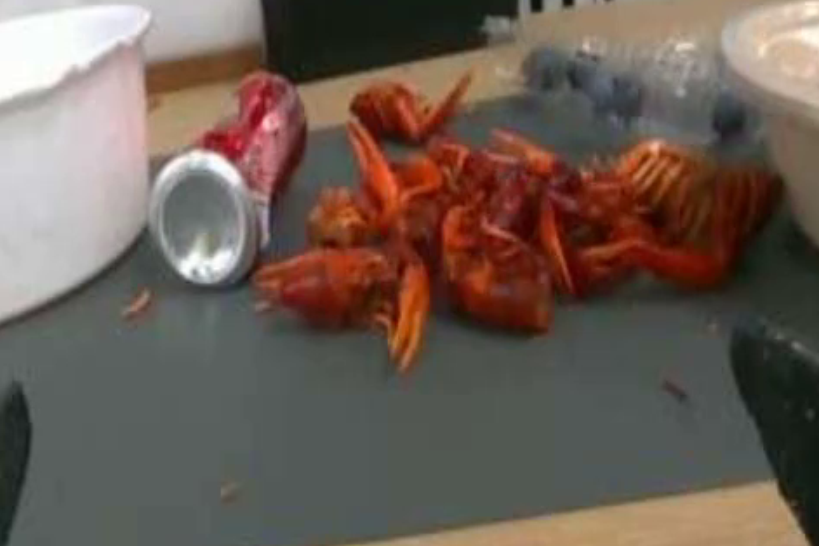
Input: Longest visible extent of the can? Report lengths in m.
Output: 0.129 m
